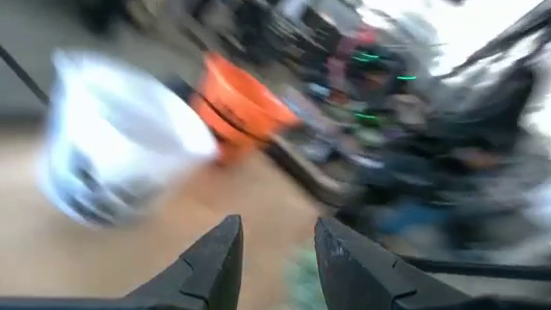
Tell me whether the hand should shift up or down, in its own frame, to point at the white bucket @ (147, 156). Down.
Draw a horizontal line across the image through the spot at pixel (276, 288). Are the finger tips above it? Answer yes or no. Yes.
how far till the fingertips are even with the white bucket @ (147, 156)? ~169 millimetres.
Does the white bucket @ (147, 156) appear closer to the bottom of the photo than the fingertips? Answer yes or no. No.
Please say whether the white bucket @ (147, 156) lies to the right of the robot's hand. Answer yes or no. No.
